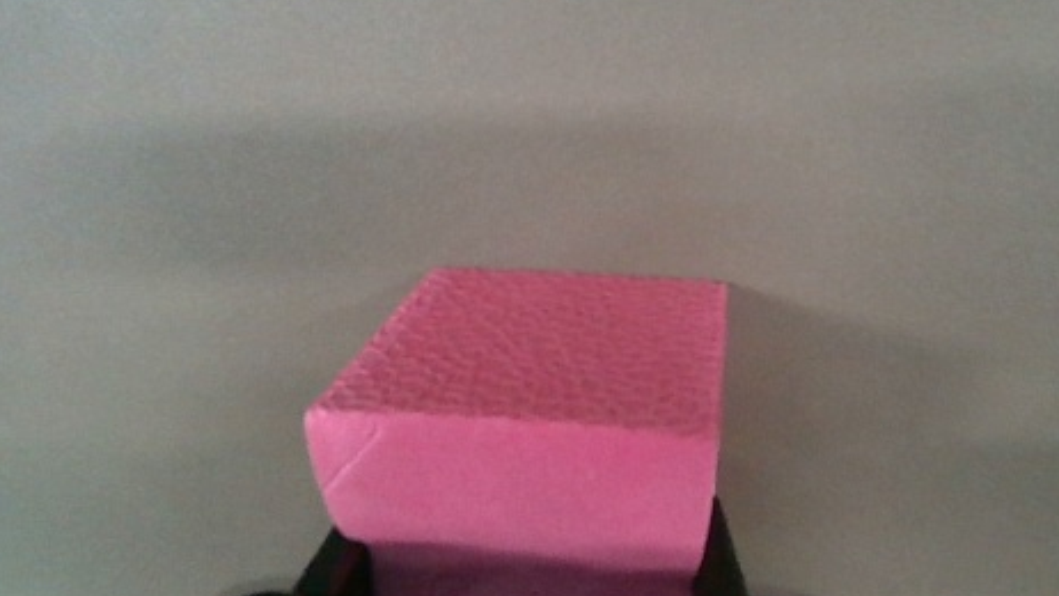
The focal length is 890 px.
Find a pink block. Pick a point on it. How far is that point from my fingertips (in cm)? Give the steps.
Where the fingertips would meet: pixel (536, 568), depth: about 16.4 cm
Pink block: pixel (516, 441), depth: about 12.2 cm
Forward = object depth - fingertip depth = 12.2 - 16.4 = -4.2 cm
Right of the fingertips: about 0.0 cm
Down from the fingertips: about -3.4 cm
Distance = sqrt(forward^2 + right^2 + down^2) = sqrt((-4.2)^2 + 0.0^2 + (-3.4)^2) = 5.4 cm
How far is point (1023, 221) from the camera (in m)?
0.161
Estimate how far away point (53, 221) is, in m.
0.188
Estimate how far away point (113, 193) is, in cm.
18.4
